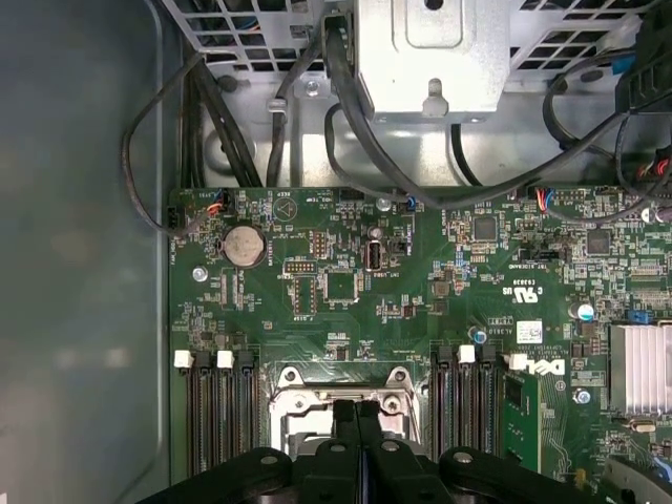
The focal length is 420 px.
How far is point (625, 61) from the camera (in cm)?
19.9
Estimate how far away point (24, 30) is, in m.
0.121
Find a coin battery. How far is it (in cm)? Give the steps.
Location: (245, 244)
Opposite edges: (228, 230), (259, 261)
Span in the image = √((259 - 228)² + (261 - 230)²) = 44 px
Real span ≈ 2.2 cm
Depth = focal length × real span / span in the image = 420 × 2.2 / 44 = 21.0 cm
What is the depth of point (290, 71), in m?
0.214
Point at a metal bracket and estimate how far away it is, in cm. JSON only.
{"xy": [432, 53], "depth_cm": 13.1}
